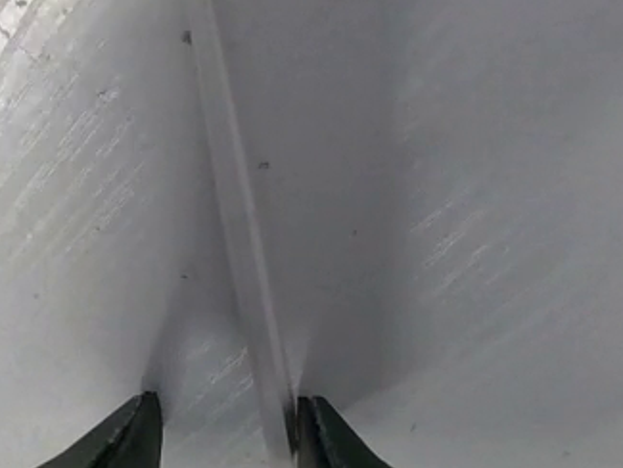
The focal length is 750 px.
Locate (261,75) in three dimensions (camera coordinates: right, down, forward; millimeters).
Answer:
(-8, -23, 115)

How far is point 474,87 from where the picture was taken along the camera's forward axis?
119 millimetres

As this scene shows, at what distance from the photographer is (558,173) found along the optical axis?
0.13 metres

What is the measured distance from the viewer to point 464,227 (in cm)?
13.0

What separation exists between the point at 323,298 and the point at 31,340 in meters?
0.05

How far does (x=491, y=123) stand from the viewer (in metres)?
0.12

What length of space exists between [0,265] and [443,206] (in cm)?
7.6

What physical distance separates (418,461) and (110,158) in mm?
89

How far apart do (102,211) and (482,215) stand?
0.06 m

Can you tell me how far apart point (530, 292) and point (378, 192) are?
35mm

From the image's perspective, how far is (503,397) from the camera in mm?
149

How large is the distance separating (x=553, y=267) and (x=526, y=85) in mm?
34

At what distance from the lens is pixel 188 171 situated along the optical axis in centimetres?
12.1

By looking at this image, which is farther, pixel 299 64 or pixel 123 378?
pixel 123 378

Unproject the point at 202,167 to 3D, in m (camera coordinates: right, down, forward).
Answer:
(-0.018, -0.010, 0.121)

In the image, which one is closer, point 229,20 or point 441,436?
point 229,20

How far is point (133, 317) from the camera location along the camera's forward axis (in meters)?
0.13

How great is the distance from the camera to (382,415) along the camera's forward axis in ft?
0.49

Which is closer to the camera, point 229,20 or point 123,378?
point 229,20

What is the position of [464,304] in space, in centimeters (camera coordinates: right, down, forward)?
(2.8, 1.3, 13.8)

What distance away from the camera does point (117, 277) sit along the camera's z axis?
0.13 m
